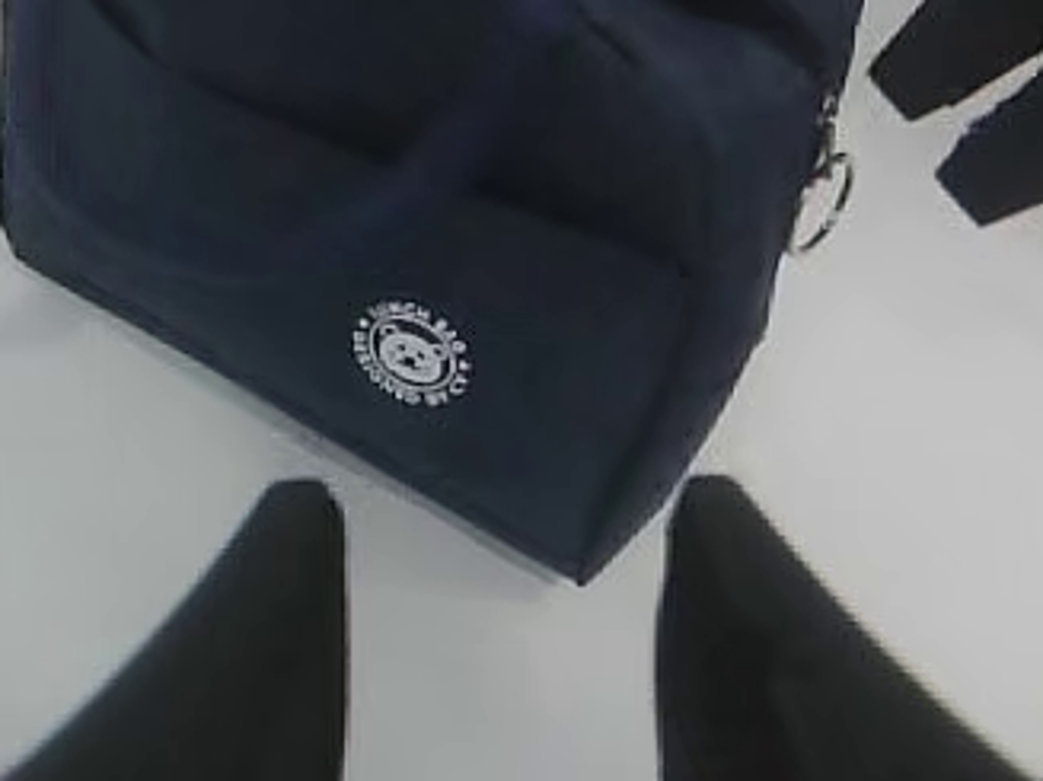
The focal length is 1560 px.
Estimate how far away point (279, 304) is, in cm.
40.9
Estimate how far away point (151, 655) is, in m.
0.091
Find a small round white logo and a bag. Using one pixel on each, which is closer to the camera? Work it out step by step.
Small round white logo: at (406, 349), depth ~ 39.3 cm
Bag: at (429, 23), depth ~ 32.9 cm
Depths: 32.9 < 39.3
Answer: bag
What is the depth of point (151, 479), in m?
0.449
